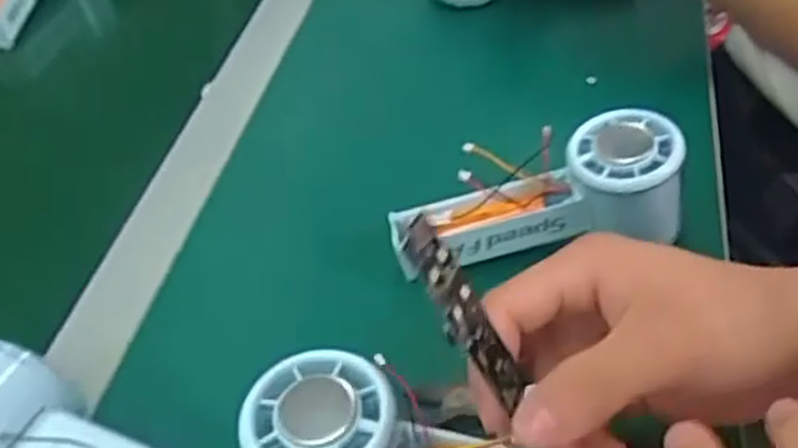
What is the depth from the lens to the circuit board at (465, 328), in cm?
27.6
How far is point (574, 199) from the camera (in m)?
0.408
